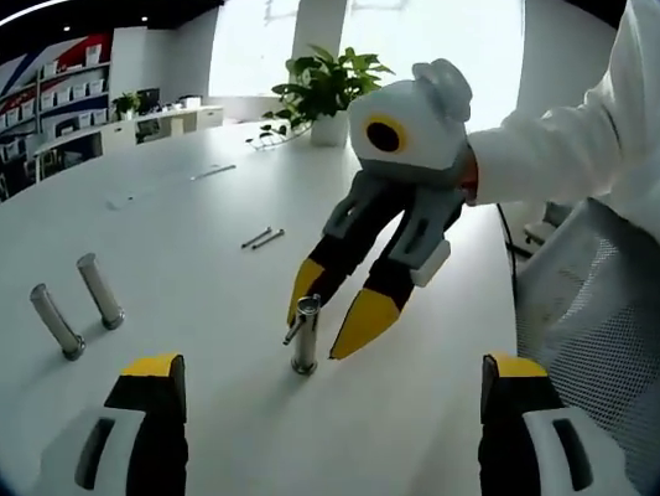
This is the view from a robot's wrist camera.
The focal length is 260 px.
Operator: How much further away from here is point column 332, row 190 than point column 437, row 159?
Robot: 33.3 centimeters
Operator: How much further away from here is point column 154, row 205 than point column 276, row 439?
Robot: 22.9 centimeters
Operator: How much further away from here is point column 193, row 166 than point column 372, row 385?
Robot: 36.5 centimeters
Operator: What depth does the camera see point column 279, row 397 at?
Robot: 15.2 centimeters
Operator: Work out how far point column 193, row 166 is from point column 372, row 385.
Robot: 58.0 centimeters
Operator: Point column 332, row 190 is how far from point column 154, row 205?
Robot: 31.8 centimeters
